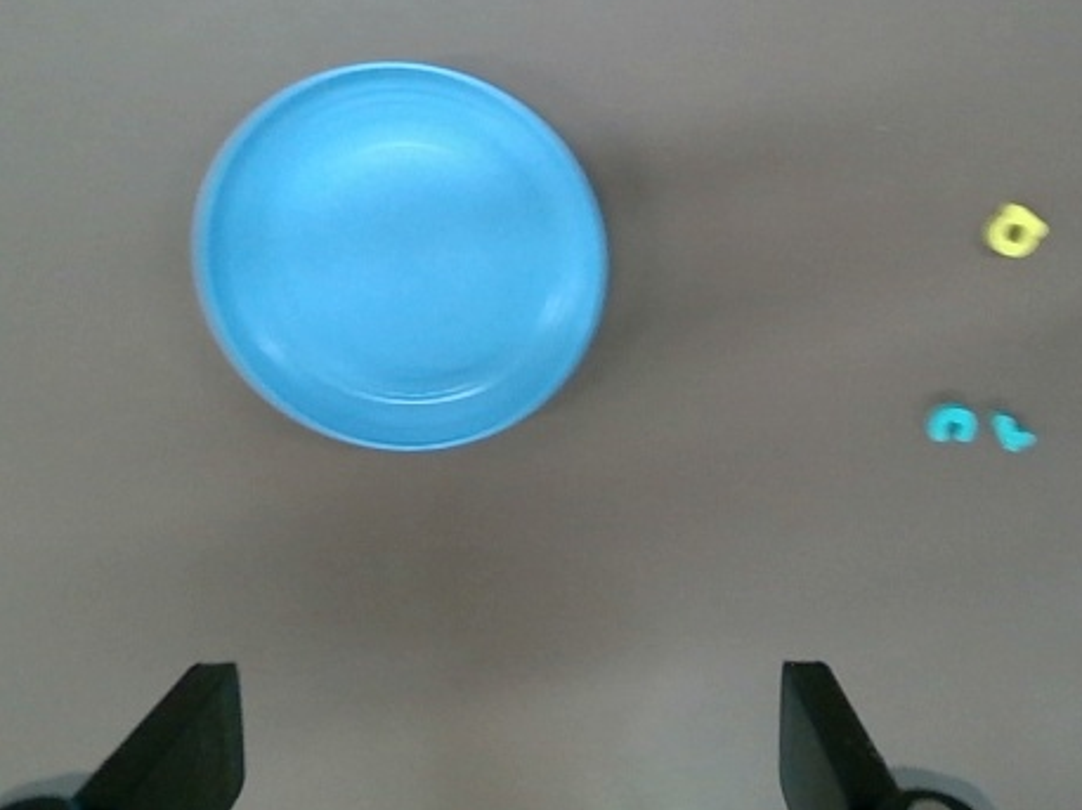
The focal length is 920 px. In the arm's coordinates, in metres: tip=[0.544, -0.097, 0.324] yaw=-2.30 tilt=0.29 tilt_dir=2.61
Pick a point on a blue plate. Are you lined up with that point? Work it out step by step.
Blue plate: at (400, 242)
Spot straight below the gripper: (511, 228)
Offset right in the image ≈ -0.056 m
Offset up in the image ≈ -0.006 m
Image right, in the arm's axes = (cos(yaw), sin(yaw)) = (cos(-2.30), sin(-2.30)) = (-0.666, -0.746)
Image up, in the arm's axes = (-sin(yaw), cos(yaw)) = (0.746, -0.666)
Move = offset right × image right + offset up × image up = -0.056 × (-0.666, -0.746) + (-0.006) × (0.746, -0.666) = (0.033, 0.046) m
Target = tip + move = (0.544, -0.097) + (0.033, 0.046) = (0.577, -0.051) m
Length of the move = √(0.033² + 0.046²) = 0.057 m
Lined up (within 0.02 m)? 0.057 ≥ 0.02, so no
